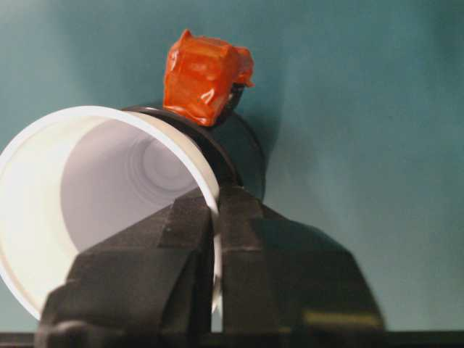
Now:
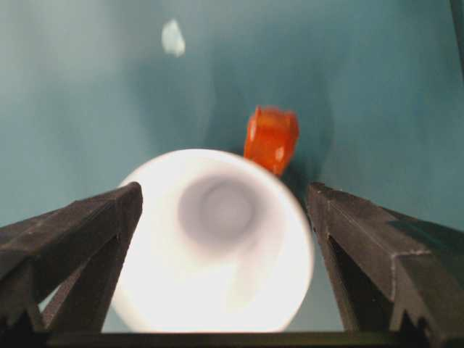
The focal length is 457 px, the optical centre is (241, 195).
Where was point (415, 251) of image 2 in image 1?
on the gripper
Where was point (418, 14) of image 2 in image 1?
out of view
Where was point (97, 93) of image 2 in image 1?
[10, 35]
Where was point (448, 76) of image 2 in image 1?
out of view
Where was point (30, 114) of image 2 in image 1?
out of view
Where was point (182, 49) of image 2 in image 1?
out of view
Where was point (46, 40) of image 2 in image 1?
out of view
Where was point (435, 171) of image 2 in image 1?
[445, 129]
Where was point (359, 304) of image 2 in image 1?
on the gripper
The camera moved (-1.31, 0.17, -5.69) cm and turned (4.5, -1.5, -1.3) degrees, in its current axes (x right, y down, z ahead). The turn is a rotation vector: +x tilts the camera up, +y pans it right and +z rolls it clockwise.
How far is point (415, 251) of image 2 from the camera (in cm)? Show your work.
Match in image 1: it moves with the camera, so can't triangulate
Depth by eye ≈ 6.8 cm
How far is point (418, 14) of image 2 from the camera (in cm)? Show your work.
Match in image 1: out of view, so can't triangulate
Depth by eye ≈ 24.4 cm
